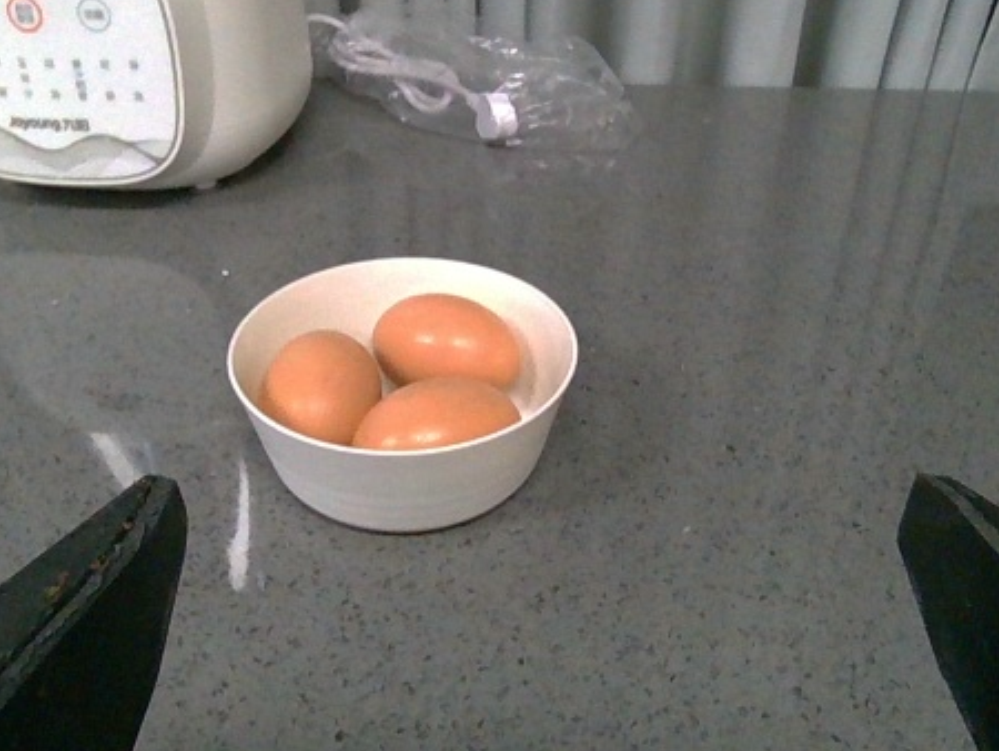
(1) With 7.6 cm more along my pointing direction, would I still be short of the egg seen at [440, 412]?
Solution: yes
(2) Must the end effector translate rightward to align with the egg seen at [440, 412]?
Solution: no
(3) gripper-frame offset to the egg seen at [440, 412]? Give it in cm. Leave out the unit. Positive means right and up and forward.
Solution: [-1.3, -9.9, 14.7]
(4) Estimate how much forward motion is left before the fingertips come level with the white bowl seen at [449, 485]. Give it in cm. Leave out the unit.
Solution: 13.0
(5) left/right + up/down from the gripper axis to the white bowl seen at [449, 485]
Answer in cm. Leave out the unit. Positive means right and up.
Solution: [-1.0, -11.4]
